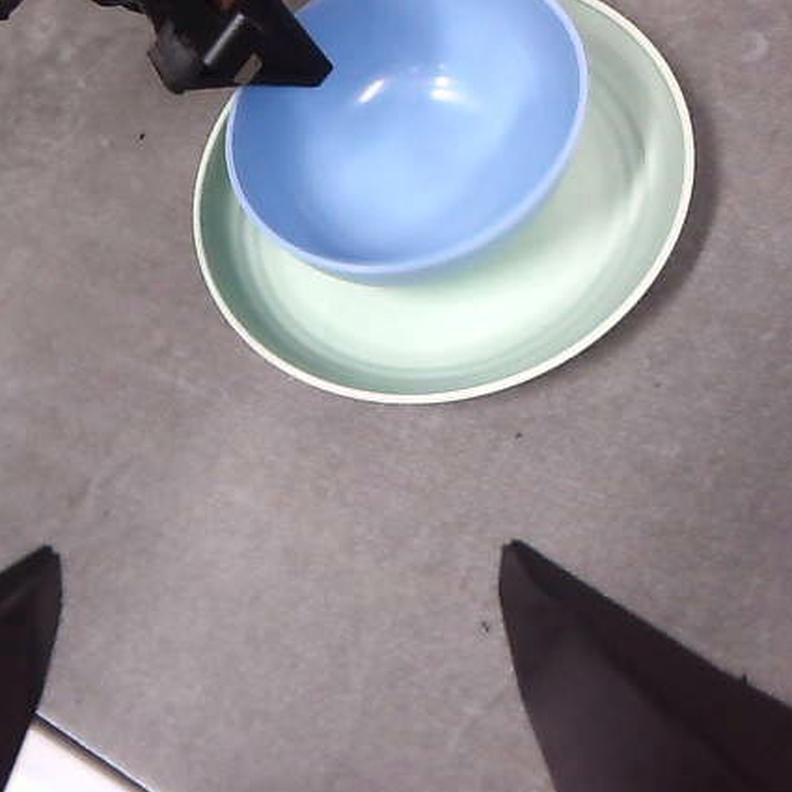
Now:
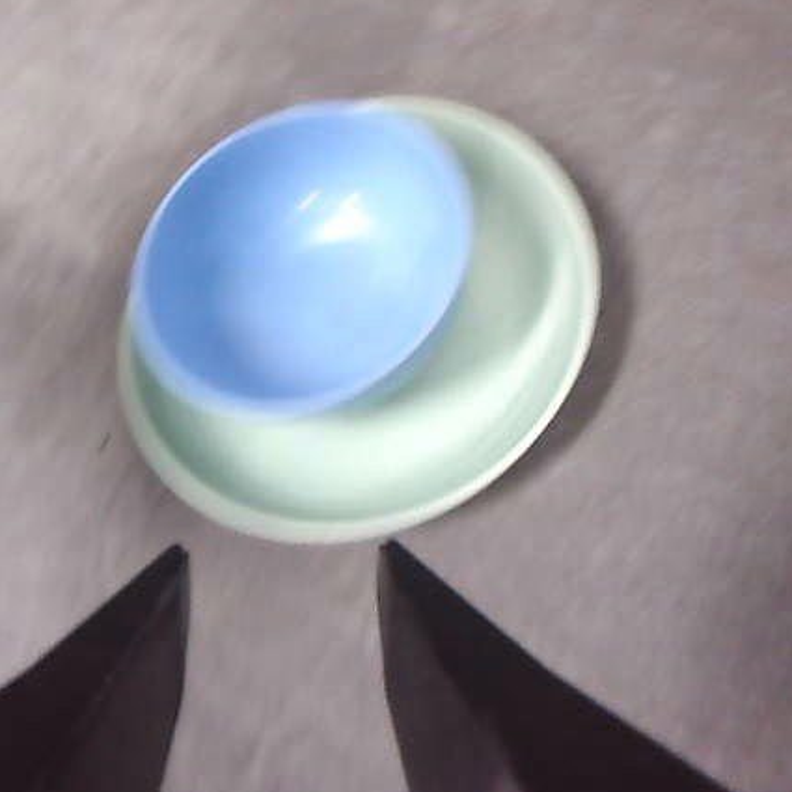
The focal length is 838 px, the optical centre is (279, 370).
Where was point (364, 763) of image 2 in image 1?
[176, 470]
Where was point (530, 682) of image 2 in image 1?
on the gripper
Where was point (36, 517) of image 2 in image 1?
out of view
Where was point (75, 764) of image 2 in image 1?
on the gripper
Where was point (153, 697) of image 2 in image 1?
on the gripper
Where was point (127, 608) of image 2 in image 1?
on the gripper
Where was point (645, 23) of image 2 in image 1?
out of view
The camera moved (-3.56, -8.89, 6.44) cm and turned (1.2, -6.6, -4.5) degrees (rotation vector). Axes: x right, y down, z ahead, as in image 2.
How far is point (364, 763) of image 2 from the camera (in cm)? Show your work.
In image 1: (176, 470)
Lens distortion: small
With the camera's turn undone = (176, 470) rotated by (-1.2, 6.6, 4.5) degrees = (265, 482)
Shift in y = 482 − 763 = -281 px
Pixels from centre = 482 − 370 = 112 px
Depth = (focal length × move down − pixels from centre × move ahead) ÷ shift = (838 × (-8.89) − 112 × 6.44) ÷ (-281) = (-7449.82 − 721.28) ÷ (-281) = -8171.1 ÷ (-281) = 29.1 cm
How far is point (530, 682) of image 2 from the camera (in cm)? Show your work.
In image 1: it moves with the camera, so can't triangulate
Depth by eye ≈ 8.3 cm
